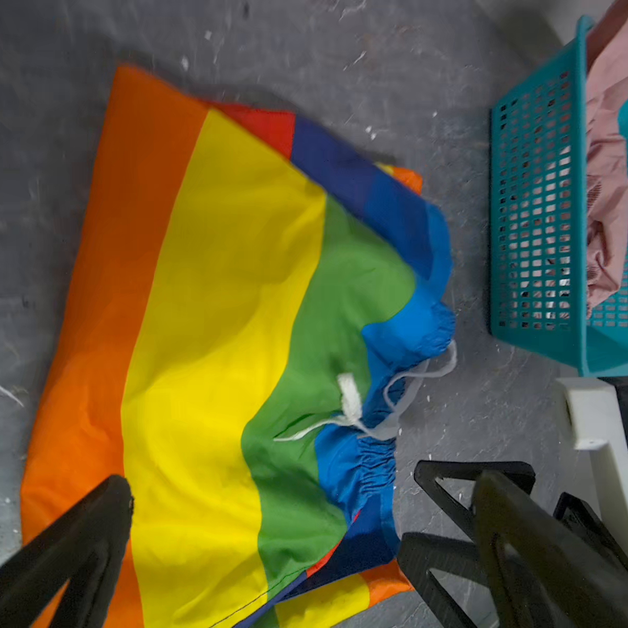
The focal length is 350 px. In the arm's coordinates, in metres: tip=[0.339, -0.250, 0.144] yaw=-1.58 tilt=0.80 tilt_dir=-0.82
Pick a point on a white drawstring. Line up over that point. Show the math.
White drawstring: at (348, 402)
Going straight down, the gripper lands at: (189, 427)
Offset right in the image ≈ 0.086 m
Offset up in the image ≈ 0.003 m
Image right, in the arm's axes = (cos(yaw), sin(yaw)) = (cos(-1.58), sin(-1.58)) = (-0.009, -1.000)
Image up, in the arm's axes = (-sin(yaw), cos(yaw)) = (1.000, -0.009)
Move = offset right × image right + offset up × image up = 0.086 × (-0.009, -1.000) + 0.003 × (1.000, -0.009) = (0.002, -0.086) m
New position = tip + move = (0.339, -0.250) + (0.002, -0.086) = (0.341, -0.336) m
Distance to move = √(0.002² + (-0.086)²) = 0.086 m
Already lined up (within 0.02 m)? 0.086 ≥ 0.02, so no
